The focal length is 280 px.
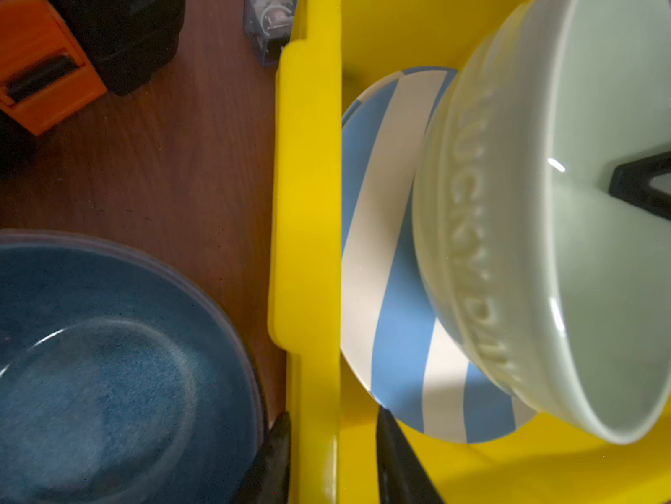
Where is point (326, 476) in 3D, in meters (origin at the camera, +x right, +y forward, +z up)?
(-0.002, 0.077, -0.059)

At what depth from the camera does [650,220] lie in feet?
0.468

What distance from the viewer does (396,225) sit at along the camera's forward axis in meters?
0.155

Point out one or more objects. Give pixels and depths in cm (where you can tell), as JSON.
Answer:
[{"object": "blue-and-white striped round plate", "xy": [394, 270], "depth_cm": 15.1}, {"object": "pale green ceramic bowl", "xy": [586, 284]}, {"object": "bright yellow plastic bin", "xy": [307, 209], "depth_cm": 8.5}]

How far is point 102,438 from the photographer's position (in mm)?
131

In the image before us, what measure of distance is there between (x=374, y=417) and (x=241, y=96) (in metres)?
0.198

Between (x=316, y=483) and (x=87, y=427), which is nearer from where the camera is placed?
(x=316, y=483)

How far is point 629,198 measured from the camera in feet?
0.476

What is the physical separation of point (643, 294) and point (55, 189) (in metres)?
0.285

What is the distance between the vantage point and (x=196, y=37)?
175 millimetres

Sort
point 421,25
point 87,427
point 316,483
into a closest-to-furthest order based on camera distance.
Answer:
point 316,483 → point 87,427 → point 421,25

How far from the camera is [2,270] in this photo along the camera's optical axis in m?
0.093

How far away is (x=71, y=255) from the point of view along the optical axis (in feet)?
0.308

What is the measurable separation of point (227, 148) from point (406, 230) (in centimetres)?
11.6

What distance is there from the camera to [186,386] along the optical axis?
144 mm

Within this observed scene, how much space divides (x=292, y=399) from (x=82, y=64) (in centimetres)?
14.7

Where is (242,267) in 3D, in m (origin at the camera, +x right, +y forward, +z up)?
(-0.056, 0.169, -0.009)

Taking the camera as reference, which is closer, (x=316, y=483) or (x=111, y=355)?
(x=316, y=483)
